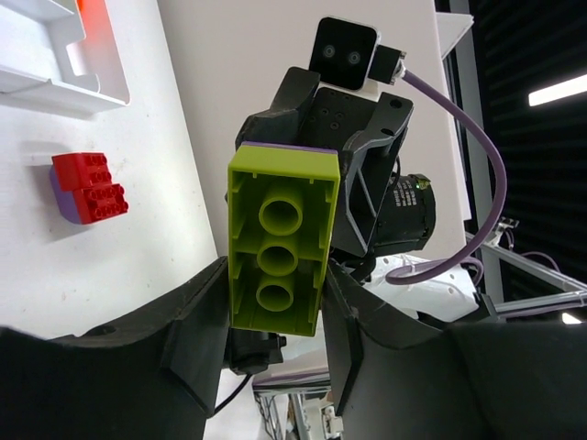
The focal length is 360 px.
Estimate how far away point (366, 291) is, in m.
0.10
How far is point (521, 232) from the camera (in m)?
3.46
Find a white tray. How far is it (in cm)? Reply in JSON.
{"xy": [60, 60], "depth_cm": 35.7}
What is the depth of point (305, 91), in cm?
21.5
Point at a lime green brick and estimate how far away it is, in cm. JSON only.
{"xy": [282, 188], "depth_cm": 11.5}
